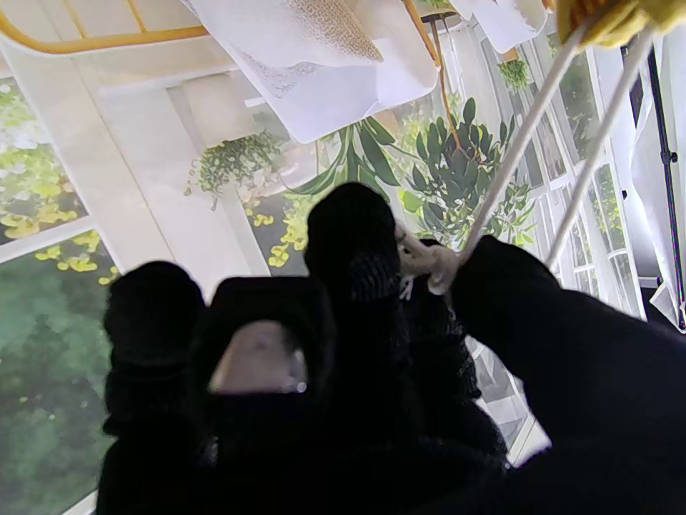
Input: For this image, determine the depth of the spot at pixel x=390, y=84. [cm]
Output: about 55.1 cm
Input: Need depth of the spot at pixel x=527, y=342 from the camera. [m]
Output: about 0.077 m
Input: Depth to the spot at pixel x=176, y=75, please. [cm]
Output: about 38.6 cm
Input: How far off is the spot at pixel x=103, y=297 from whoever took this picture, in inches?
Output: about 13.5 in
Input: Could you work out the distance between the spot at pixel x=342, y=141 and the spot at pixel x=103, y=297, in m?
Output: about 0.326 m
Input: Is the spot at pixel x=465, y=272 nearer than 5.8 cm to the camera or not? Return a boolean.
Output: false
